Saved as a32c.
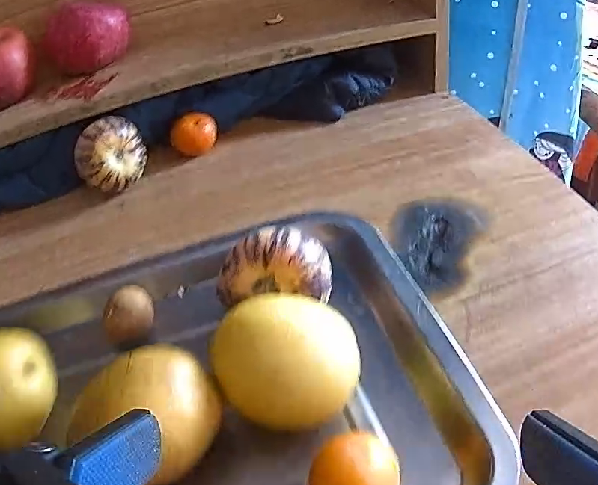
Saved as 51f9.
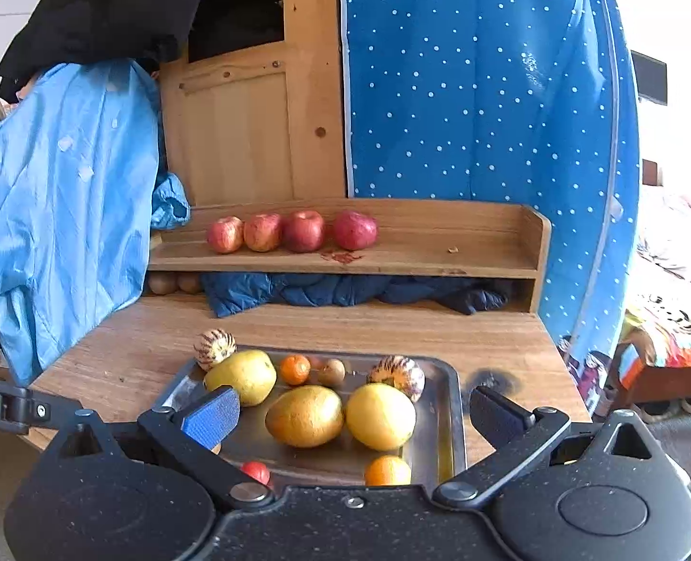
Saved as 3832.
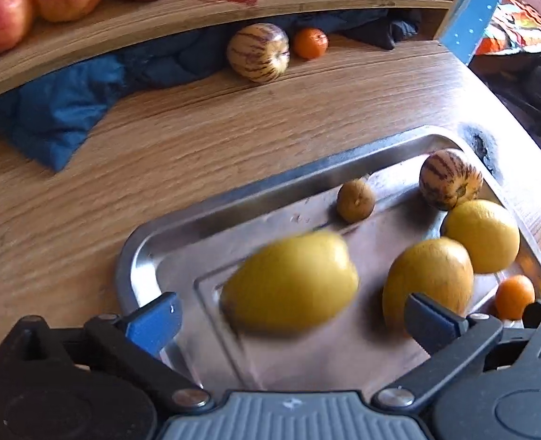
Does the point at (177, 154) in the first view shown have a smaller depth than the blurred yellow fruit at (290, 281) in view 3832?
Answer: No
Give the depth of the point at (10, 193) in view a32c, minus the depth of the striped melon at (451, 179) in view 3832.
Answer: 16.9 centimeters
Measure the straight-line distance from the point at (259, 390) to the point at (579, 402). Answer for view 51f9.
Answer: 32.5 centimeters
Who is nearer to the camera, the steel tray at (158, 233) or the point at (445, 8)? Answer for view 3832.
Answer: The steel tray at (158, 233)
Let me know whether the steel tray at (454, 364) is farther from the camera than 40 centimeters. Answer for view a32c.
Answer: No
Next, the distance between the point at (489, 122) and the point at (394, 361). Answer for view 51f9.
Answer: 38.8 centimeters
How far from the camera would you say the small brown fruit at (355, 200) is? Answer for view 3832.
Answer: 22.7 centimeters
